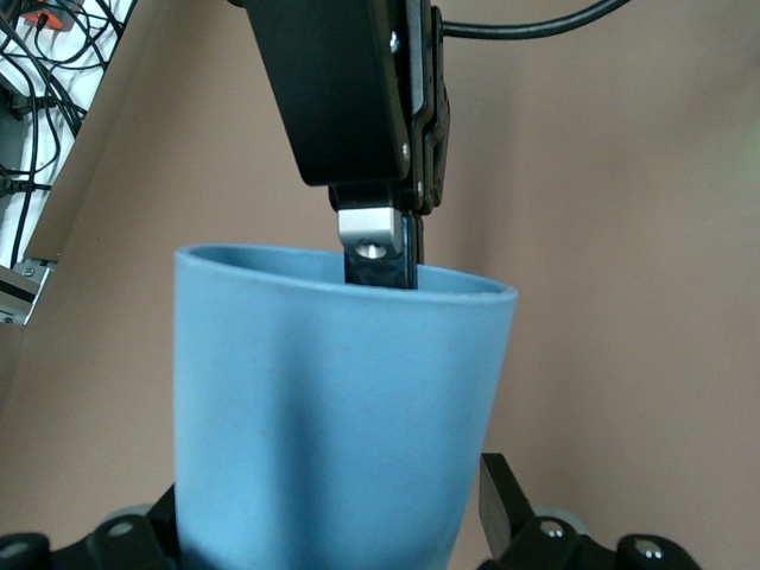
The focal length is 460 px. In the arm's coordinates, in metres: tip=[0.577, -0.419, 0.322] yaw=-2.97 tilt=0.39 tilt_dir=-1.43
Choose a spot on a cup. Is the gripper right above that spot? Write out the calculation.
Cup: pixel (339, 416)
Going straight down, the gripper lands at: (354, 464)
Error right in the picture: about 0.000 m
Error up in the picture: about 0.014 m
Picture right, in the arm's axes = (cos(yaw), sin(yaw)) = (cos(-2.97), sin(-2.97)) = (-0.985, -0.171)
Picture up, in the arm's axes = (-sin(yaw), cos(yaw)) = (0.171, -0.985)
Move = error right * picture right + error up * picture up = 0.000 * (-0.985, -0.171) + 0.014 * (0.171, -0.985) = (0.002, -0.014) m
Target = tip + move = (0.577, -0.419) + (0.002, -0.014) = (0.579, -0.433) m
Distance to move = sqrt(0.002^2 + (-0.014)^2) = 0.014 m
Lined up (within 0.02 m)? 0.014 < 0.02, so yes
